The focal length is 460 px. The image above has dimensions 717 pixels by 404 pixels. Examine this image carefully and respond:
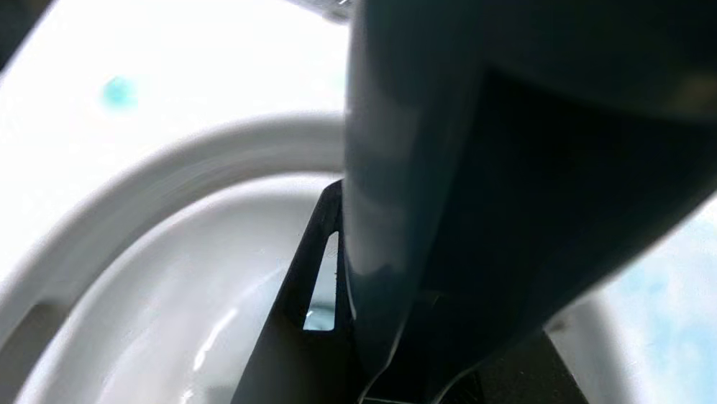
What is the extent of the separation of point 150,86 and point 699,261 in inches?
11.05

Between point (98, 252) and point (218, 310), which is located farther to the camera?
point (218, 310)

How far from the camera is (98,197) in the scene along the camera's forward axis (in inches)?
7.57

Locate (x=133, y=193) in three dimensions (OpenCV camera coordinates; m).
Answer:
(-0.102, -0.004, 0.207)

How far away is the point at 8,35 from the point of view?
45.5 cm

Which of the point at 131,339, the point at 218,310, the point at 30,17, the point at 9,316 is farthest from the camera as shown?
the point at 30,17

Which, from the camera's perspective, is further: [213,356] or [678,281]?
[213,356]

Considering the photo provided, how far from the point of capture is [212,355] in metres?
0.303

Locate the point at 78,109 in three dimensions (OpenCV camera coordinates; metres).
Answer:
(-0.124, -0.041, 0.201)

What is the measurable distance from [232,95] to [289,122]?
2.9cm

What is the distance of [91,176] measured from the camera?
0.193 meters

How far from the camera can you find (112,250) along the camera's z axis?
22.0 centimetres

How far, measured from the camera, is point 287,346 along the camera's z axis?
0.077 metres

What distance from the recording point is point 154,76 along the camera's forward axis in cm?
21.2

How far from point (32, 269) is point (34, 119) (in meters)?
0.066

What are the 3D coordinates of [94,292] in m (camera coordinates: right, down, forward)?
(-0.133, 0.046, 0.225)

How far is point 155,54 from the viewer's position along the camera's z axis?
216 mm

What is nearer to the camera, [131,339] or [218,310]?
[131,339]

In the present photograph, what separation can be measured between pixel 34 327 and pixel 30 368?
0.083ft

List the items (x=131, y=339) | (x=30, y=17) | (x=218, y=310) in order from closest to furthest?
1. (x=131, y=339)
2. (x=218, y=310)
3. (x=30, y=17)

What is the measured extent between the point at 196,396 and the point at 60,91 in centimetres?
20.0

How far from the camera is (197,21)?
22.3cm
